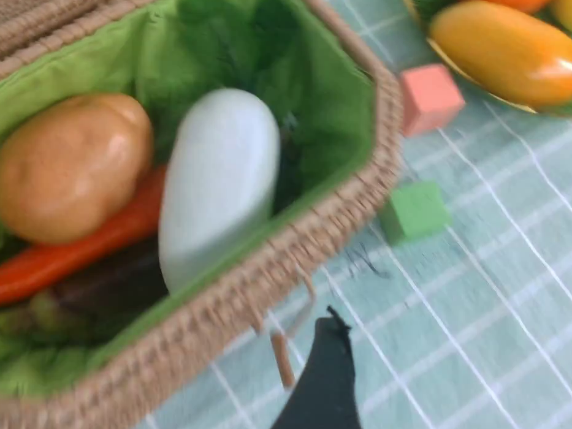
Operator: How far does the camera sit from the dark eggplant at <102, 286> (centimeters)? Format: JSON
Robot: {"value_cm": 30.4}
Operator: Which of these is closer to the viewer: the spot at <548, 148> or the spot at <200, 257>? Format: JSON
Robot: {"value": "spot at <200, 257>"}
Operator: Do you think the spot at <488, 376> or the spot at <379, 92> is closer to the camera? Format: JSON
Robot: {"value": "spot at <379, 92>"}
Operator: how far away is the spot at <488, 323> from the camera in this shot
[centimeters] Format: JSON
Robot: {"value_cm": 38.9}
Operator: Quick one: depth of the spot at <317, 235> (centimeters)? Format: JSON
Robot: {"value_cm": 24.3}
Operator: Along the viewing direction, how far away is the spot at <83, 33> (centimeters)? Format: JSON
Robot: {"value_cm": 26.8}
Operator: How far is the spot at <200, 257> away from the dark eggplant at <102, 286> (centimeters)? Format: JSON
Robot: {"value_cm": 8.1}
